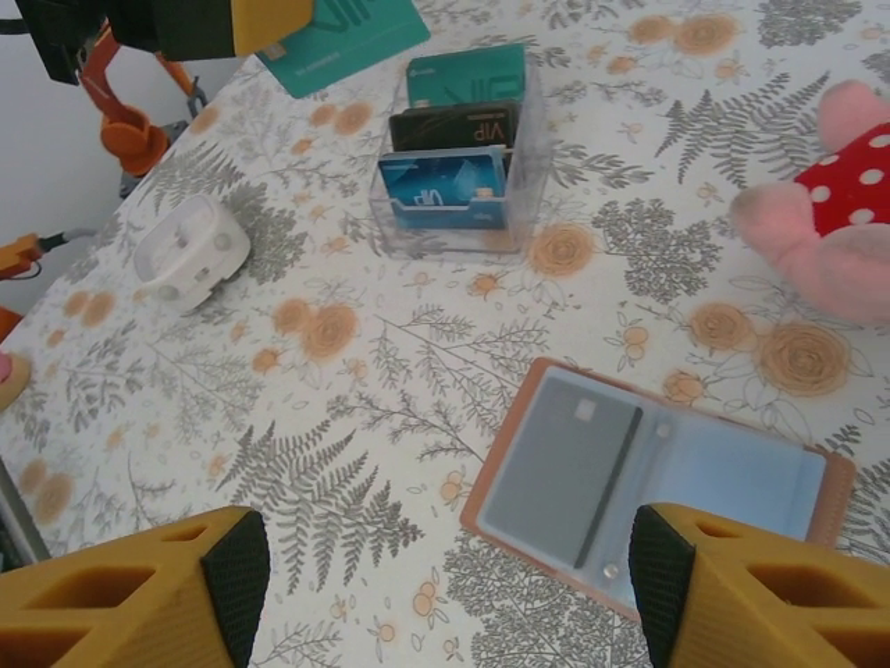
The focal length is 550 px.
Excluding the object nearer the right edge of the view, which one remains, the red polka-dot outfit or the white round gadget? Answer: The white round gadget.
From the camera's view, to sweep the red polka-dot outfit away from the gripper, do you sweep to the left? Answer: No.
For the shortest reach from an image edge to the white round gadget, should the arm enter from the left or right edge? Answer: Left.
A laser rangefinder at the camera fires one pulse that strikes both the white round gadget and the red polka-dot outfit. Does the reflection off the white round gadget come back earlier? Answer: No.
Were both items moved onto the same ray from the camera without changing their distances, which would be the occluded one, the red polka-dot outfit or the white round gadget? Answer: The white round gadget.
